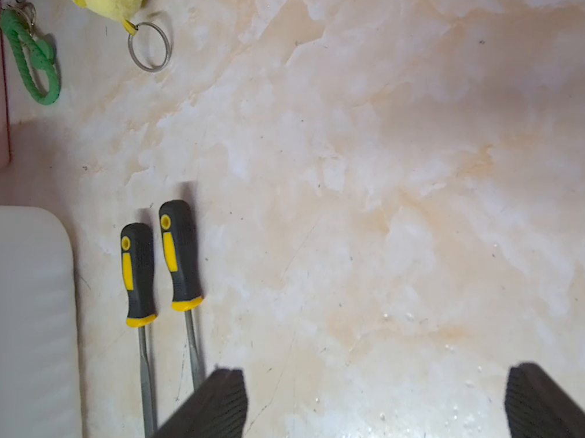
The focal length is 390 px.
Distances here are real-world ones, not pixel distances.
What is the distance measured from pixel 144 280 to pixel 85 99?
5.61 inches

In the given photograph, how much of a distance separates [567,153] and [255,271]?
171 millimetres

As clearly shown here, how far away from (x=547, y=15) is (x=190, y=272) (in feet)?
0.744

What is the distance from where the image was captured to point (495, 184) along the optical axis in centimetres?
15.5

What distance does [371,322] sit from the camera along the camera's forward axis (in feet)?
0.639

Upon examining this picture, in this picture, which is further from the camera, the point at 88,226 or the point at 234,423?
the point at 88,226

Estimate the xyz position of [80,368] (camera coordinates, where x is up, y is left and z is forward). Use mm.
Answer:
(-102, 153, 342)

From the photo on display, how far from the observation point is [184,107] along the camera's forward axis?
0.864 feet

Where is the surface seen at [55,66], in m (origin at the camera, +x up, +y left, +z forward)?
(0.116, 0.184, 0.345)

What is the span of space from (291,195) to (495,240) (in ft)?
0.356

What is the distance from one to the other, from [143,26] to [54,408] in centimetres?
25.1

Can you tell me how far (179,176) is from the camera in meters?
0.270

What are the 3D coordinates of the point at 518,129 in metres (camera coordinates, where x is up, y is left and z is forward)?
(0.035, -0.096, 0.147)

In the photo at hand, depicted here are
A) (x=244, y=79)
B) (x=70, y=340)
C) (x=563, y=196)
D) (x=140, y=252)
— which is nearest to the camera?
(x=563, y=196)

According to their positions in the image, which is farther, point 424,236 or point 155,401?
point 155,401

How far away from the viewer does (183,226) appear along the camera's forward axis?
25.0cm

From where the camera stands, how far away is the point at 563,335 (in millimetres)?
144

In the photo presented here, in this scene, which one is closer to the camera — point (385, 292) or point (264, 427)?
point (385, 292)

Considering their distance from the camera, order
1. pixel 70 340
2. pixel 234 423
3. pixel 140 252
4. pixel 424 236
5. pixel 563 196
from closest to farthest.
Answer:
pixel 234 423
pixel 563 196
pixel 424 236
pixel 140 252
pixel 70 340

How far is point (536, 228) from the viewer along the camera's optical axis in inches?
5.76

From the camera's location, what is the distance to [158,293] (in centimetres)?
28.7

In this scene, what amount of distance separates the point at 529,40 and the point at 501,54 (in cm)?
1.2

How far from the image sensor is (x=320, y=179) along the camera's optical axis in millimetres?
206
